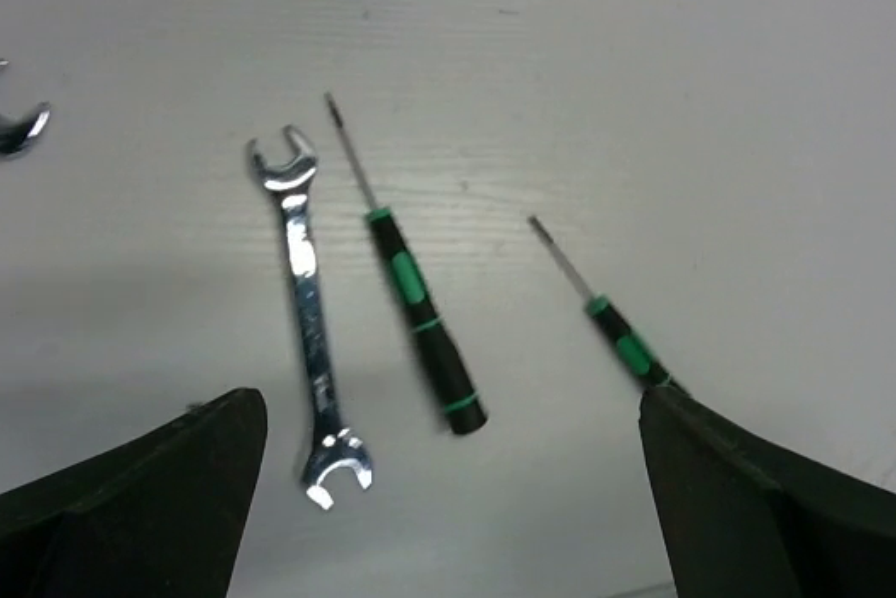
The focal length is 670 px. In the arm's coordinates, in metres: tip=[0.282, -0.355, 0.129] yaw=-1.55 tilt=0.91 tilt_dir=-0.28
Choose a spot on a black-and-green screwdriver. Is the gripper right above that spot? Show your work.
Black-and-green screwdriver: at (443, 365)
Going straight down, the gripper lands at: (351, 359)
Offset right in the image: about 0.037 m
Offset up in the image: about -0.004 m
Image right, in the arm's axes = (cos(yaw), sin(yaw)) = (cos(-1.55), sin(-1.55)) = (0.021, -1.000)
Image up, in the arm's axes = (-sin(yaw), cos(yaw)) = (1.000, 0.021)
Move = offset right * image right + offset up * image up = 0.037 * (0.021, -1.000) + (-0.004) * (1.000, 0.021) = (-0.003, -0.037) m
Target = tip + move = (0.282, -0.355) + (-0.003, -0.037) = (0.279, -0.392) m
Length of the move = sqrt((-0.003)^2 + (-0.037)^2) = 0.037 m
Lined up (within 0.02 m)? 0.037 >= 0.02, so no
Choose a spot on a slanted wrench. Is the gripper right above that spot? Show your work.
Slanted wrench: at (338, 447)
Going straight down, the gripper lands at: (351, 359)
Offset right in the image: about -0.007 m
Offset up in the image: about -0.036 m
Image right, in the arm's axes = (cos(yaw), sin(yaw)) = (cos(-1.55), sin(-1.55)) = (0.021, -1.000)
Image up, in the arm's axes = (-sin(yaw), cos(yaw)) = (1.000, 0.021)
Move = offset right * image right + offset up * image up = -0.007 * (0.021, -1.000) + (-0.036) * (1.000, 0.021) = (-0.036, 0.006) m
Target = tip + move = (0.282, -0.355) + (-0.036, 0.006) = (0.246, -0.349) m
Length of the move = sqrt((-0.036)^2 + 0.006^2) = 0.036 m
Lined up (within 0.02 m)? 0.036 >= 0.02, so no
